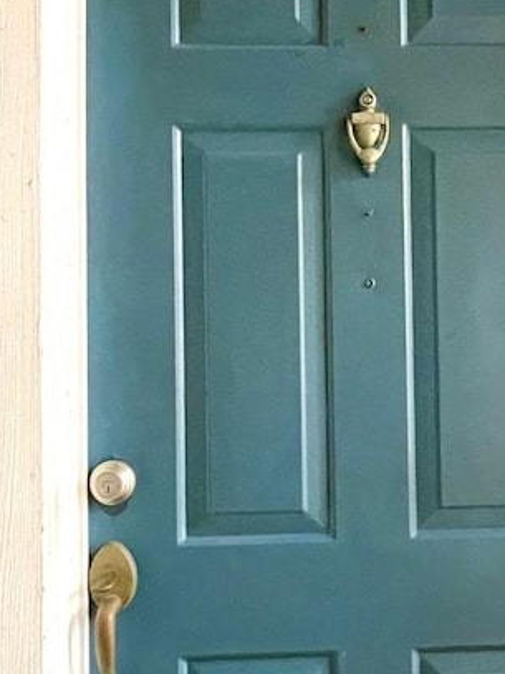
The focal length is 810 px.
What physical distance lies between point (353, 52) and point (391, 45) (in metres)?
0.06

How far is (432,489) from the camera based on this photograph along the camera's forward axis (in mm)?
1149

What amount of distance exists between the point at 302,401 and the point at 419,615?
0.34 metres

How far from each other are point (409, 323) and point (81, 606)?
0.61m

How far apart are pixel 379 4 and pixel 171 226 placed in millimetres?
432

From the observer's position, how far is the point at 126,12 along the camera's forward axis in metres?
1.15

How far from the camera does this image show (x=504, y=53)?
117cm

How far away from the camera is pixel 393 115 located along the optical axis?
3.81 ft

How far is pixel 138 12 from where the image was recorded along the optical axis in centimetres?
115

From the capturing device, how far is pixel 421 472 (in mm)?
1150

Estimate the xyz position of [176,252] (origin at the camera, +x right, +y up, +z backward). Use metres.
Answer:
(-0.11, 0.12, -1.15)

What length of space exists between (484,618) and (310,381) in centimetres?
41

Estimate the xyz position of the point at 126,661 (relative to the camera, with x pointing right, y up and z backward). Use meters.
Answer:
(-0.17, -0.45, -1.12)

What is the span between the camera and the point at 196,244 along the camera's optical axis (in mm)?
1150

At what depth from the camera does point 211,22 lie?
3.81 feet

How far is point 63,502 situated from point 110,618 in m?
0.17

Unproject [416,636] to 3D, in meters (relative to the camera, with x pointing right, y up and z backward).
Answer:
(0.23, -0.42, -1.13)

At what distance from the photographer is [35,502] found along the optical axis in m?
1.02
